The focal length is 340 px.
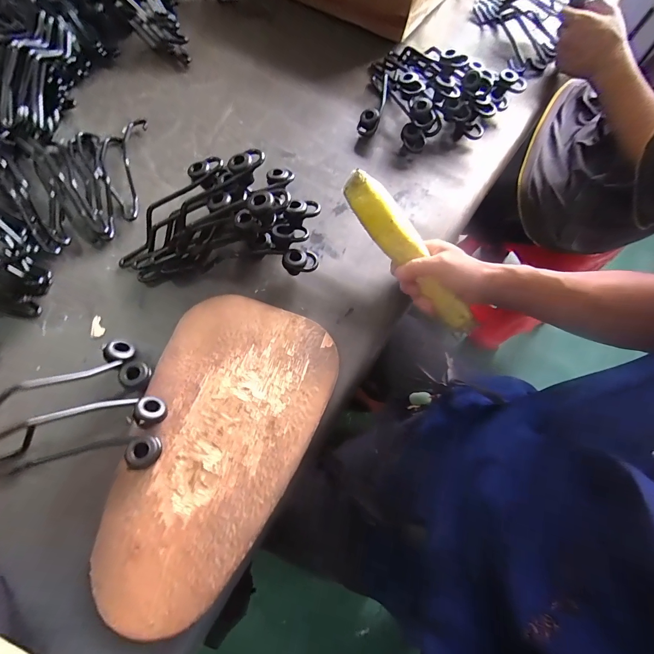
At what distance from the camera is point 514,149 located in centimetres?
61.1

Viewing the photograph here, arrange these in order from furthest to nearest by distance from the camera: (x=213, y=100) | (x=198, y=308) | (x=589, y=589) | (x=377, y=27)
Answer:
(x=377, y=27), (x=213, y=100), (x=198, y=308), (x=589, y=589)

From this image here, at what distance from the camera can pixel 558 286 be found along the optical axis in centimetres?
39.7

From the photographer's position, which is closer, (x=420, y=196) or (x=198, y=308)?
(x=198, y=308)

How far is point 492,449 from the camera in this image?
35.9 centimetres

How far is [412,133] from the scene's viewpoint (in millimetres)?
551

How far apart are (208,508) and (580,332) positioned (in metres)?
0.49

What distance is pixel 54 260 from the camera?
0.46m

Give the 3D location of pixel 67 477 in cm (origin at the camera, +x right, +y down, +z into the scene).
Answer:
(-30.1, 17.4, 39.1)

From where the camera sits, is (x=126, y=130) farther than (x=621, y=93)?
No

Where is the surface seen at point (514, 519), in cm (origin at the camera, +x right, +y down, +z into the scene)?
(15.0, 15.4, 26.9)

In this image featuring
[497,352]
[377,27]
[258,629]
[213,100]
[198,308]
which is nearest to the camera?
[198,308]

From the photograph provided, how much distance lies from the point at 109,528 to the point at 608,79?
3.454 feet

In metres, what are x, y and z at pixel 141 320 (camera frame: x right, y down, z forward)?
(-0.251, -0.009, 0.455)

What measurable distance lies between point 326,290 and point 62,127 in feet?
1.69

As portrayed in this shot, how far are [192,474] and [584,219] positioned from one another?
0.86m

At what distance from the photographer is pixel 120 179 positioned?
1.733 ft

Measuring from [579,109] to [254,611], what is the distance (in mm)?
1572

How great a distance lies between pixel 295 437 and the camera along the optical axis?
38.5cm

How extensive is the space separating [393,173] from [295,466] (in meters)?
0.47

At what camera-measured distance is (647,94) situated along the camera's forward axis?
0.62 meters

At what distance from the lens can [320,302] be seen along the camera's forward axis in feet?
1.52

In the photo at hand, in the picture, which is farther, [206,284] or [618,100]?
[618,100]
